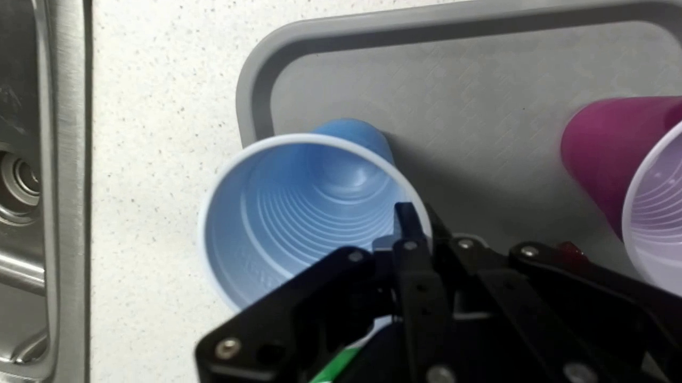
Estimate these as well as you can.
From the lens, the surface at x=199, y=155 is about 305mm away.
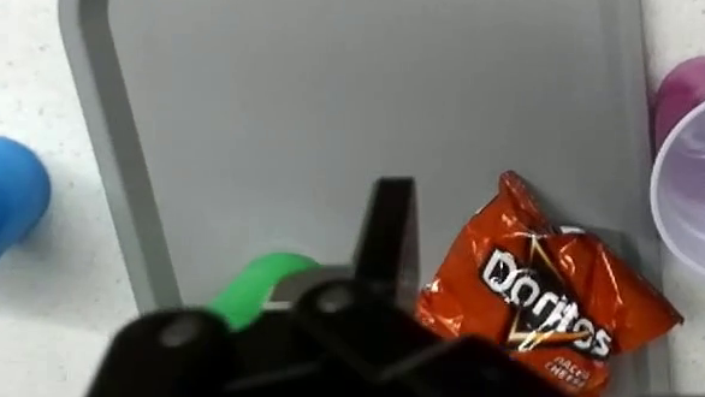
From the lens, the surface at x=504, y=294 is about 471mm away.
